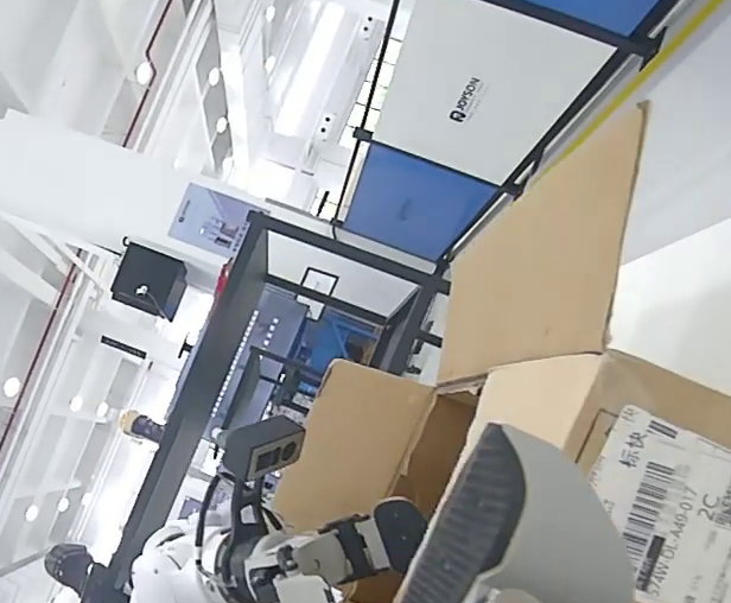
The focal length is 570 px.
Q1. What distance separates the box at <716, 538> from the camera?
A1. about 11.5 inches

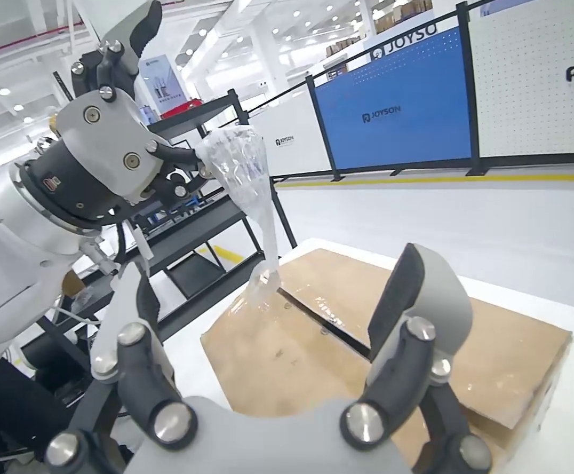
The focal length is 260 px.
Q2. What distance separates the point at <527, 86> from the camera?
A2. about 60.7 inches

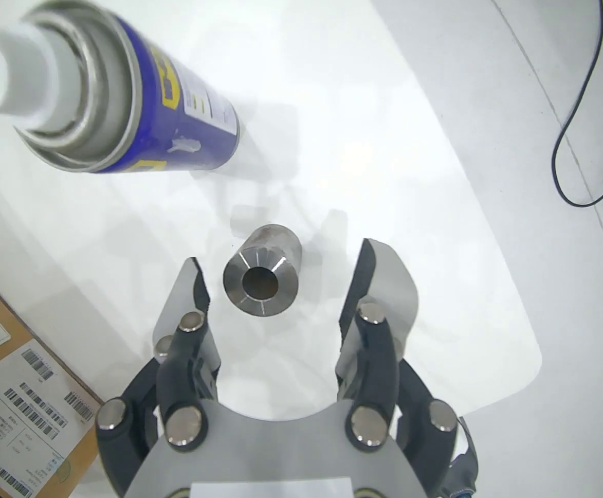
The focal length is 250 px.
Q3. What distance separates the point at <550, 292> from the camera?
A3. about 31.4 inches

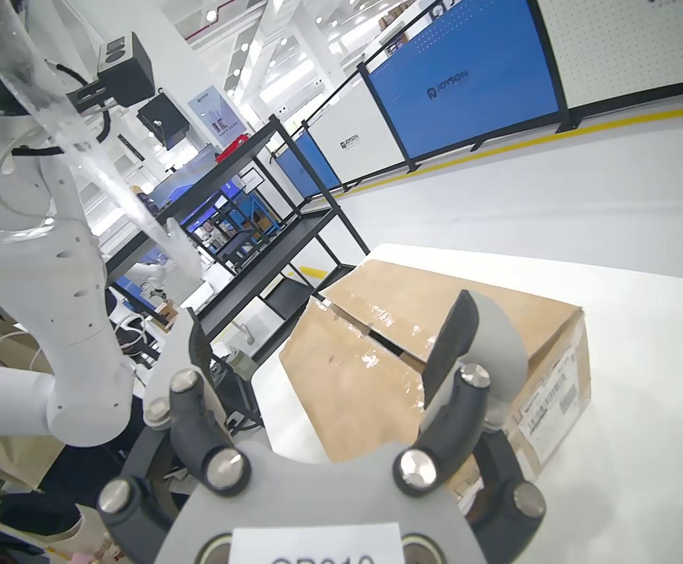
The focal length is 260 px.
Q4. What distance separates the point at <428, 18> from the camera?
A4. about 67.7 inches

